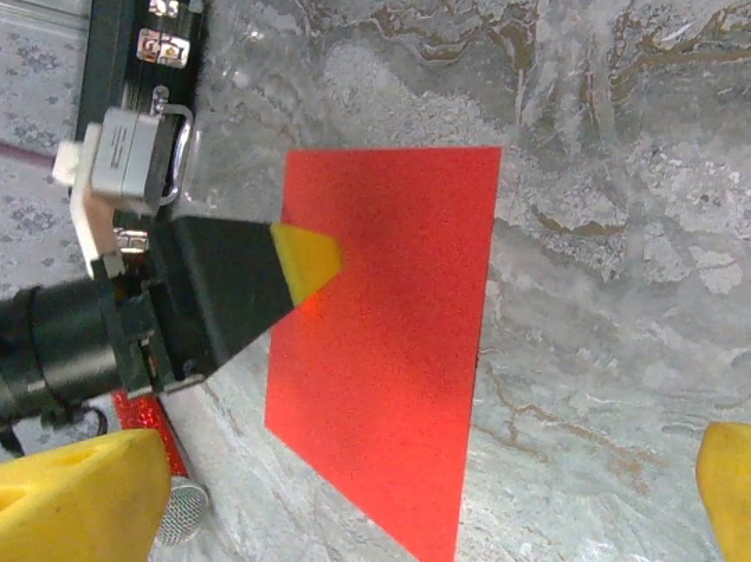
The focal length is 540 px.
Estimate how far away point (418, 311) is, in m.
0.26
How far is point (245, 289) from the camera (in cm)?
21.0
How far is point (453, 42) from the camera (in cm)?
25.1
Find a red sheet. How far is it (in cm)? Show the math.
Position in the image: (372, 368)
Edges: (356, 503), (394, 150)
Span in pixels = sqrt((394 - 356)**2 + (503 - 150)**2) = 355 px
True span ~ 19.4 cm
Depth = focal length * true span / span in pixels = 540 * 19.4 / 355 = 29.5 cm
